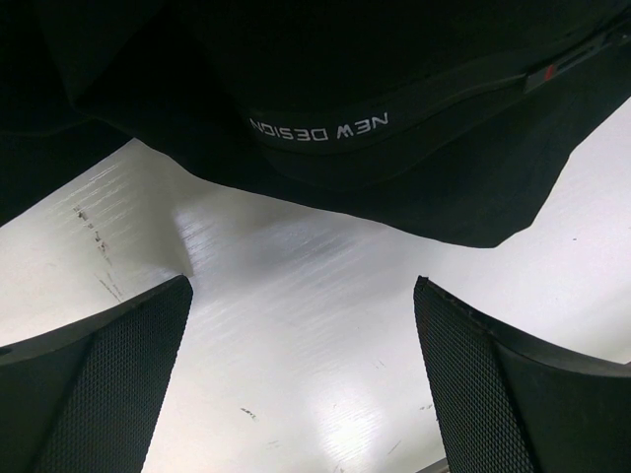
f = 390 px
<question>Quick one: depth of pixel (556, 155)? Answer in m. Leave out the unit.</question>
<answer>0.158</answer>
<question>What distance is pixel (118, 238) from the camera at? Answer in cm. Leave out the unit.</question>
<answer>14.0</answer>
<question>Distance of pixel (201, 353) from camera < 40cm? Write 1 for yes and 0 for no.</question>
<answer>1</answer>
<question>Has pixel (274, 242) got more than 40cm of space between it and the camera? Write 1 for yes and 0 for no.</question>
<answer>0</answer>
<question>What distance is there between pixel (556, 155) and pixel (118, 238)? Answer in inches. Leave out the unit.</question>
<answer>6.9</answer>
